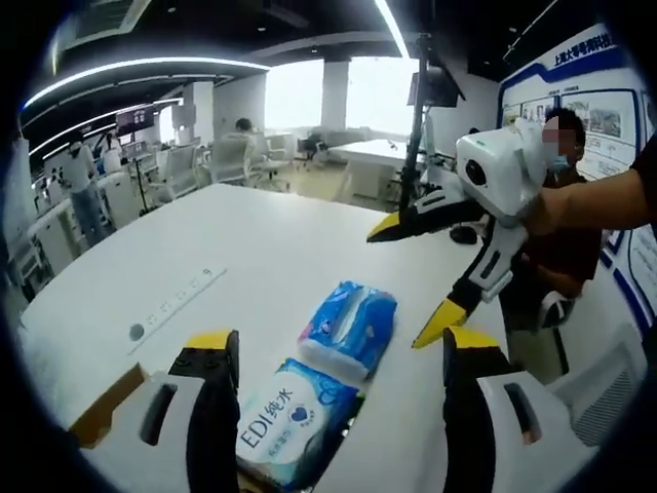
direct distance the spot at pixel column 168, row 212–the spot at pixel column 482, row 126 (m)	5.06
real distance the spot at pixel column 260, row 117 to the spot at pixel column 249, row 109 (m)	0.44
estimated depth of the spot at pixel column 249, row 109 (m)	4.61
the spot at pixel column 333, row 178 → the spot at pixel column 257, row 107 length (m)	3.14
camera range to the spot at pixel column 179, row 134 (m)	2.53
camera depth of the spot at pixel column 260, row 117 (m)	4.65
